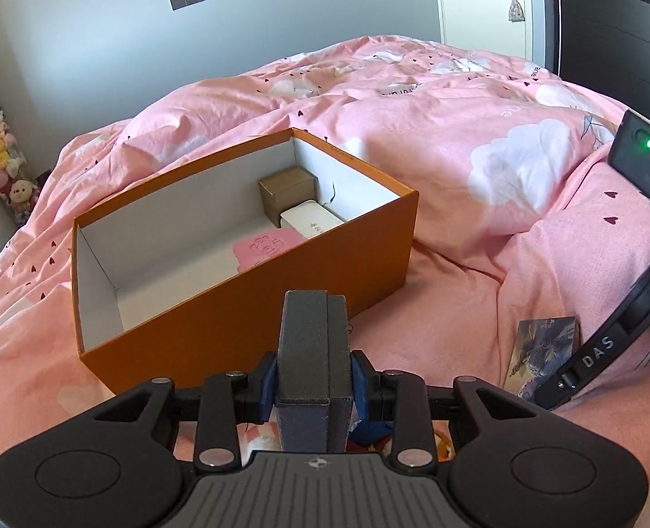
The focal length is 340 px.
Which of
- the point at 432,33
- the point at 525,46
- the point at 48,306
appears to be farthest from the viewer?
the point at 432,33

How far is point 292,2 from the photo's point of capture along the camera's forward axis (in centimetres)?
161.4

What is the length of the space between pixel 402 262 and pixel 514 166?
0.575 ft

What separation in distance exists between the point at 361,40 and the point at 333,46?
0.14 meters

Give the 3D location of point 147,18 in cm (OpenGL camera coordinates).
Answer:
(-97.5, 139.6, -131.9)

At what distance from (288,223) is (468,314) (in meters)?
0.23

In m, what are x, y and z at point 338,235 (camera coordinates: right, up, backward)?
(0.010, 0.021, -0.249)

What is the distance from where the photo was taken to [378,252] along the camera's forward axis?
0.29 m

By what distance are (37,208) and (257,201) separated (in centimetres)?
69.3

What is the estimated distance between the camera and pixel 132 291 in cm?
36.7

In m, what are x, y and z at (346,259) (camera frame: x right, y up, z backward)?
(0.017, 0.003, -0.270)

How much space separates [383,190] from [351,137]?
212mm

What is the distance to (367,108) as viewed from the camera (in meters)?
0.48

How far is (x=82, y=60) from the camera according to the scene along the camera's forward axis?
1.27 m

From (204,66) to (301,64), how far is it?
94.9 cm

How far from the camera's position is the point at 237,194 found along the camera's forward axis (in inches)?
16.39

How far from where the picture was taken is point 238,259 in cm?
31.3

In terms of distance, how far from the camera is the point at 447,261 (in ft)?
1.11

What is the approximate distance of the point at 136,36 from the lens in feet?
4.45

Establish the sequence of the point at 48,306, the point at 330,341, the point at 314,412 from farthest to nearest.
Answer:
the point at 48,306
the point at 330,341
the point at 314,412

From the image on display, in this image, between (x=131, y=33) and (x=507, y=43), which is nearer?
(x=131, y=33)

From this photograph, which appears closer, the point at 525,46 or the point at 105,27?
the point at 105,27
